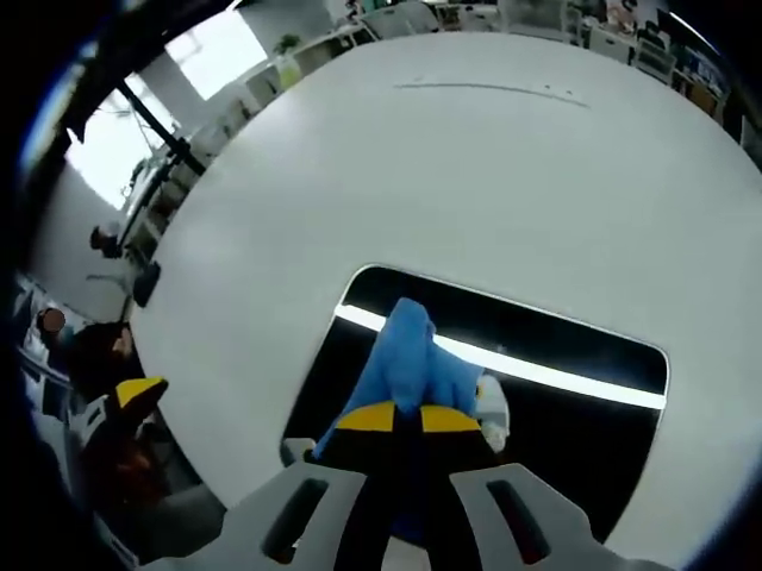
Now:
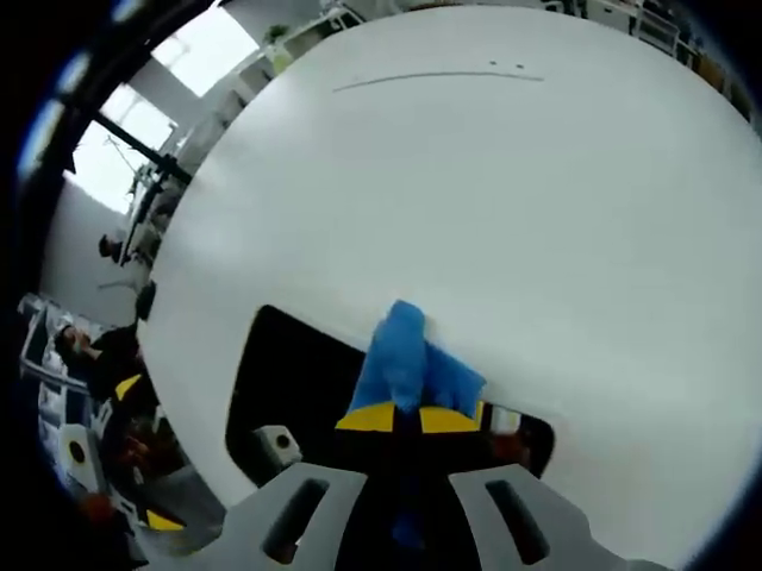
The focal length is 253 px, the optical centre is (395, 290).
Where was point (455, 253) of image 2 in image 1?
[571, 226]
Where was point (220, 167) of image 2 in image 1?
[254, 148]
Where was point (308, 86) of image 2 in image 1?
[357, 82]
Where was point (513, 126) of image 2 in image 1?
[581, 139]
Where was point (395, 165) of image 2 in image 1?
[496, 153]
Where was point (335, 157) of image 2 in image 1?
[424, 139]
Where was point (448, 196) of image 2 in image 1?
[552, 183]
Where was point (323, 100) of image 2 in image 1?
[384, 94]
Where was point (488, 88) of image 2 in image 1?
[551, 107]
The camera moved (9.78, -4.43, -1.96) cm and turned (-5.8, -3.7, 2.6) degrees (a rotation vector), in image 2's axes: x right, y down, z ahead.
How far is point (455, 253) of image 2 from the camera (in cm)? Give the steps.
In image 1: (571, 226)
Lens distortion: too large to triangulate
Estimated depth ≈ 15.2 cm
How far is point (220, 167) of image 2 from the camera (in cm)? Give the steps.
In image 1: (254, 148)
Lens distortion: too large to triangulate
Estimated depth ≈ 37.0 cm
